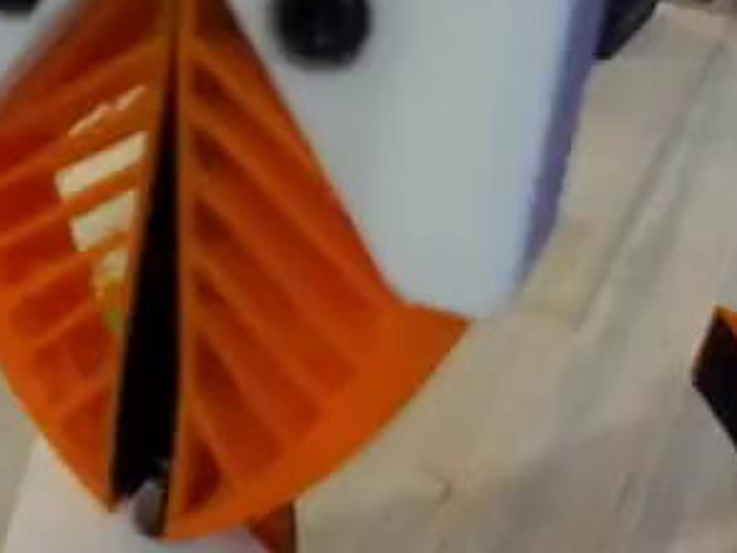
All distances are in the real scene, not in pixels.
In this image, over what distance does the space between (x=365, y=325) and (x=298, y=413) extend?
0.019 m

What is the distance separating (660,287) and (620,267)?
0.025 m

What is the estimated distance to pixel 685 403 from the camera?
0.444 m

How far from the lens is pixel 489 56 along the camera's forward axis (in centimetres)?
9.8

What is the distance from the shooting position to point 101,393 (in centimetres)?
14.5

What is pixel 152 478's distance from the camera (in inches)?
6.15

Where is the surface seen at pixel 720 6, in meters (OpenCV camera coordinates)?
(0.572, -0.442, 1.568)

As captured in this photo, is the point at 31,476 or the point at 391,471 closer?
the point at 31,476

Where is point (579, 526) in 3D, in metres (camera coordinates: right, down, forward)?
(0.083, 0.100, 0.373)

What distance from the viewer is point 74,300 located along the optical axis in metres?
0.148

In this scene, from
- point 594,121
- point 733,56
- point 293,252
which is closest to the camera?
point 293,252

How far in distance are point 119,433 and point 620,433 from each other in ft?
1.047

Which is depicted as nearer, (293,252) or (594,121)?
(293,252)

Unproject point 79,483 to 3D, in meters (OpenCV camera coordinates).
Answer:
(-0.047, 0.034, 0.145)

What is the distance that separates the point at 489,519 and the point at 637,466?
0.253 ft

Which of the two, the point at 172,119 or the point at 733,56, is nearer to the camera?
the point at 172,119

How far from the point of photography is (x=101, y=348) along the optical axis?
0.150 meters

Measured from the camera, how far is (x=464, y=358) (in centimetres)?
45.0

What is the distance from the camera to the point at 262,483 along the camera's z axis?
13.6cm

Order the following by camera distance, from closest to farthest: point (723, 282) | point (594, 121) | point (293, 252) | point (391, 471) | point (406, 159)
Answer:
point (406, 159), point (293, 252), point (391, 471), point (723, 282), point (594, 121)

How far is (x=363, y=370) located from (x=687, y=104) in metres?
0.677

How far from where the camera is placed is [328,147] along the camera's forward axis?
109 mm

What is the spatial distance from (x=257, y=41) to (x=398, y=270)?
3.2 centimetres
